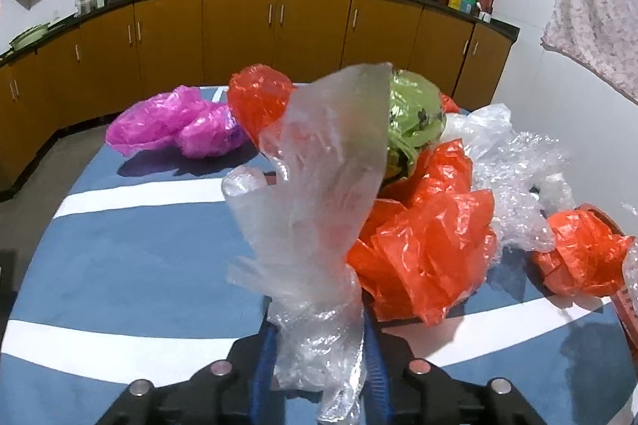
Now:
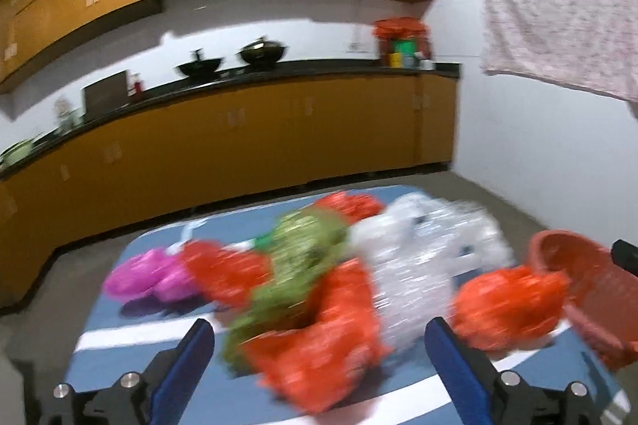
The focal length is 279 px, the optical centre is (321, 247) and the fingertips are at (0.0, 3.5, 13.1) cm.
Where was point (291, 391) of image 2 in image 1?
[408, 279]
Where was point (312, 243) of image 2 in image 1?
[419, 105]
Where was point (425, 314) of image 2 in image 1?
[510, 234]
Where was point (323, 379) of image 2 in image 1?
[453, 267]
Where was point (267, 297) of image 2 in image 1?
[385, 137]
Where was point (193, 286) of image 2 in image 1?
[224, 140]
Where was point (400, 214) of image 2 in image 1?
[495, 119]
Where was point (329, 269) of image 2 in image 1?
[433, 143]
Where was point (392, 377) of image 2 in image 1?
[478, 295]
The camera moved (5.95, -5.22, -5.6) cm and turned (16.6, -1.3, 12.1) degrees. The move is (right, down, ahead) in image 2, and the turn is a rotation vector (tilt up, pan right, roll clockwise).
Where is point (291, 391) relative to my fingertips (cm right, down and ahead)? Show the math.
Same point in image 1: (408, 279)
Lens distortion: large, but it mostly cancels out here
Corrected for the turn = (408, 279) rotated by (-16.6, 1.3, -12.1) degrees = (435, 344)
Shift in x = 435 - 291 = 144 px
Pixels from centre = 435 - 321 = 114 px
Depth = (focal length · move right - pixels from centre · move ahead) / shift = (279 · 5.95 - 114 · (-5.6)) / 144 = (1660.05 - (-638.4)) / 144 = 2298.45 / 144 = 16.0 cm
Right of the camera ≈ -1.9 cm
Down from the camera ≈ 9.1 cm
Offset = (right, down, depth) - fingertips = (-1.9, 9.1, 16.0) - (0.0, 3.5, 13.1) = (-1.9, 5.6, 2.9) cm
Between the fingers? no
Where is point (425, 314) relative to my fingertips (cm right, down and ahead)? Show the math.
Same point in image 1: (510, 234)
Lens distortion: too large to triangulate
Depth ≈ 22.2 cm
Right of the camera ≈ 8.9 cm
Down from the camera ≈ 5.7 cm
Offset = (right, down, depth) - fingertips = (8.9, 5.7, 22.2) - (0.0, 3.5, 13.1) = (8.9, 2.2, 9.1) cm
Between the fingers? no
